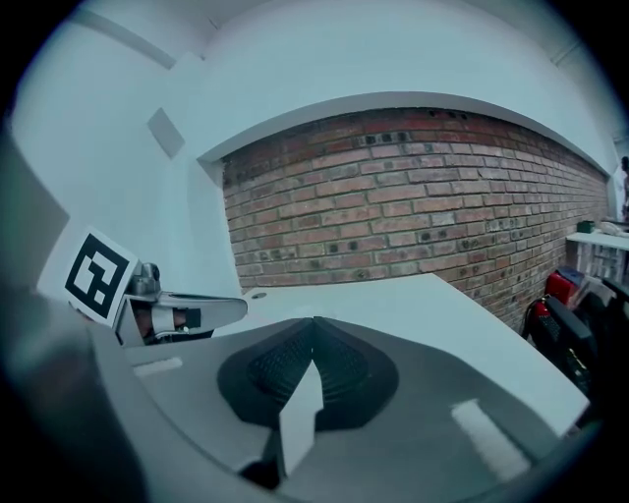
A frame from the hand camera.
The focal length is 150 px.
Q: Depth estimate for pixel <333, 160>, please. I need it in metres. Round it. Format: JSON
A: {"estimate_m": 0.54}
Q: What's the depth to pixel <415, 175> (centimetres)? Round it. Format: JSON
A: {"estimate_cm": 47}
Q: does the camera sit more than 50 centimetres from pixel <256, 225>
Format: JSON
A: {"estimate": true}
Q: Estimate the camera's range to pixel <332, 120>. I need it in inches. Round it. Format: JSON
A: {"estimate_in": 20}
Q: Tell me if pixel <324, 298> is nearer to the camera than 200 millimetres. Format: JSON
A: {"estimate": false}
